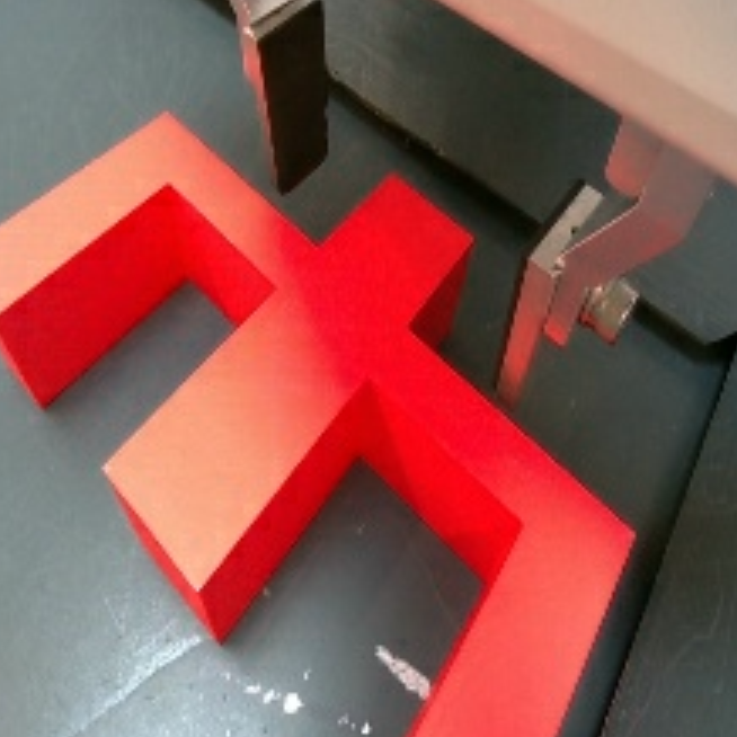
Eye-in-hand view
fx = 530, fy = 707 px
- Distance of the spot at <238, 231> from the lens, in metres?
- 0.142 metres
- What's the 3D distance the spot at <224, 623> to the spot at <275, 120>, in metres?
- 0.108 metres
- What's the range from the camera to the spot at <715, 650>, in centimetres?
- 11.4 centimetres
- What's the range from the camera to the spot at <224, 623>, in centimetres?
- 12.0 centimetres
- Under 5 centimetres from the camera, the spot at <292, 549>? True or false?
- false
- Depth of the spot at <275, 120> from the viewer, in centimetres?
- 16.0 centimetres
